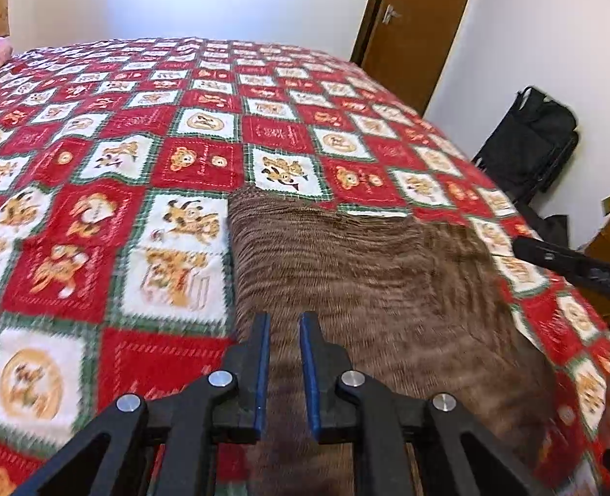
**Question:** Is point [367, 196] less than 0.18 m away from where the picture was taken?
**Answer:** No

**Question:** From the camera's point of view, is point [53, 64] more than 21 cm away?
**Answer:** Yes

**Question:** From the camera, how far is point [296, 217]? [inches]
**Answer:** 8.9 in

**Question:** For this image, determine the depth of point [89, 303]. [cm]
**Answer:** 16.2 cm

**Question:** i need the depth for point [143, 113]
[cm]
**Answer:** 33.8 cm

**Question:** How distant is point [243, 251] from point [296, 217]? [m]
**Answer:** 0.052 m

